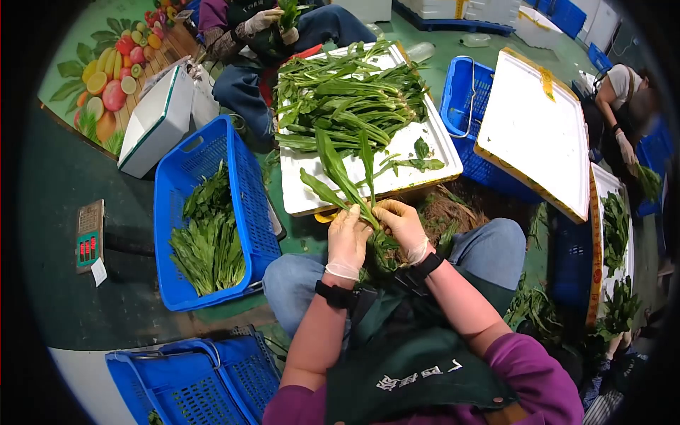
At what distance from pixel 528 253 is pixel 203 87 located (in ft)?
6.415

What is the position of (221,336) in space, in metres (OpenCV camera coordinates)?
(-0.639, 0.637, 0.809)

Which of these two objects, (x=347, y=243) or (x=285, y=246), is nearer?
(x=347, y=243)

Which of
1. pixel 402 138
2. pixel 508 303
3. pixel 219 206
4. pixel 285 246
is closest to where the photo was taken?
pixel 508 303

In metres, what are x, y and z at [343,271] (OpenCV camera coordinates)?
(-0.010, 0.105, 0.355)

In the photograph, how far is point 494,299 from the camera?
0.356m

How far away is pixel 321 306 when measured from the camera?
339 mm

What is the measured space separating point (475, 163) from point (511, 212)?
12.57 inches

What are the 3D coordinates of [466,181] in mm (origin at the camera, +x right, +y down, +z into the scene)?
(479, -114, 799)

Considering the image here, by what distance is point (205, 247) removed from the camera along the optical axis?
580 mm

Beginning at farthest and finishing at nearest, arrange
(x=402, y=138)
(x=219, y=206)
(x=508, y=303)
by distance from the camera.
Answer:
(x=219, y=206), (x=402, y=138), (x=508, y=303)

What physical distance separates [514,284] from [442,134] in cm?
40.8

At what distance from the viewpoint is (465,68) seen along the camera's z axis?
2.260 ft

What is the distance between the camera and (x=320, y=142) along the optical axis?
40.3cm

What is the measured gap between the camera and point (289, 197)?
1.717 ft

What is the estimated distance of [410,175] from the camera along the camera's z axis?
525 mm

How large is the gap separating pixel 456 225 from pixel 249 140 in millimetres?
1084

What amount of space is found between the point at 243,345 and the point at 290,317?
46.8 cm

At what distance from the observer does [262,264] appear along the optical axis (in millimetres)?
550

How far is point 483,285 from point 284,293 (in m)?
0.396

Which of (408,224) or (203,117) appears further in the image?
(203,117)

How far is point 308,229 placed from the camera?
0.882 metres
